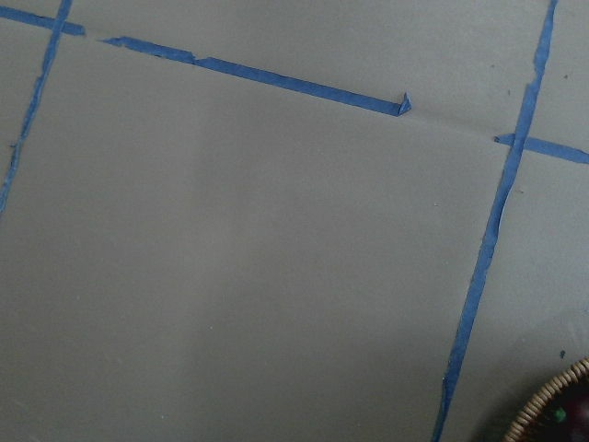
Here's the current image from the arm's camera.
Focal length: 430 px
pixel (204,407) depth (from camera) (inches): 13.3
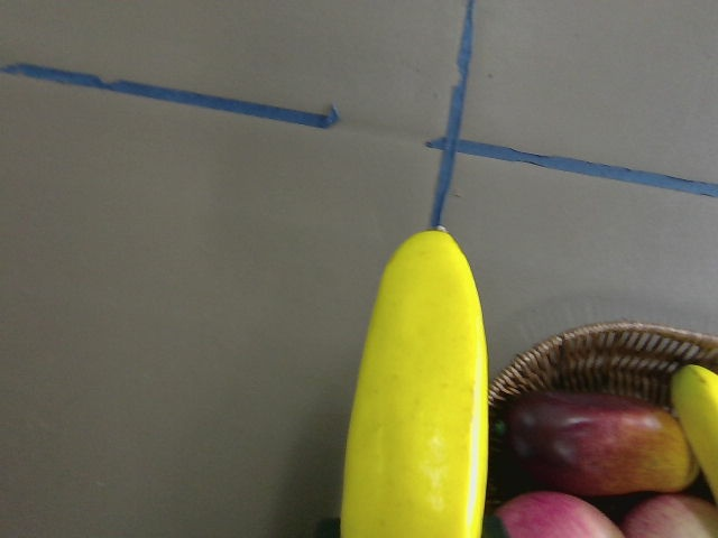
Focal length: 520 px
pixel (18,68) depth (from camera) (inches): 15.7
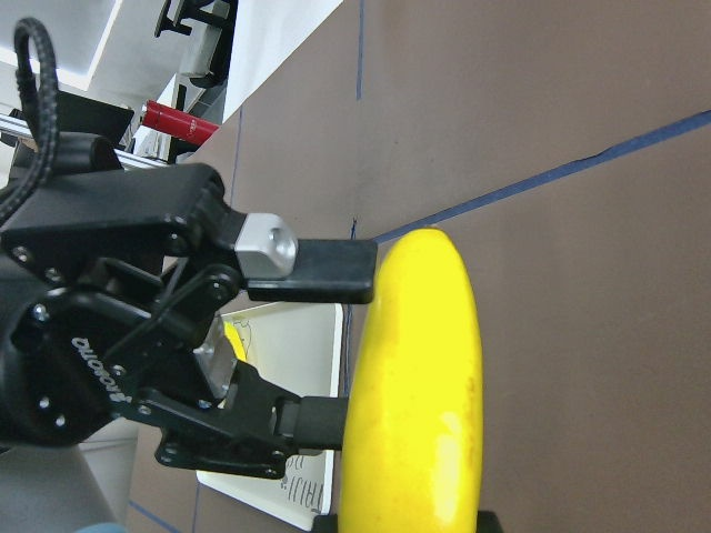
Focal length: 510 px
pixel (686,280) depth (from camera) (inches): 12.3
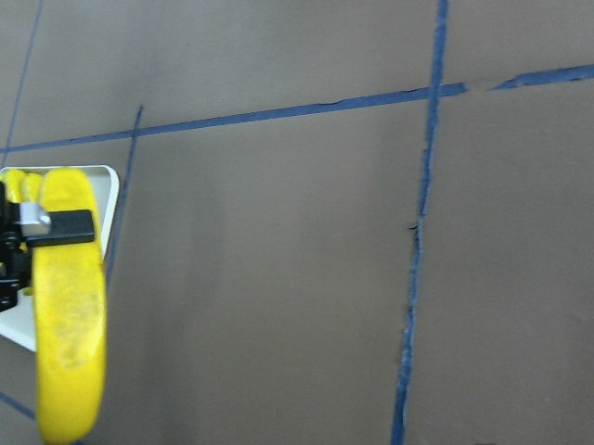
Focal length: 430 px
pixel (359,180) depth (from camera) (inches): 14.7
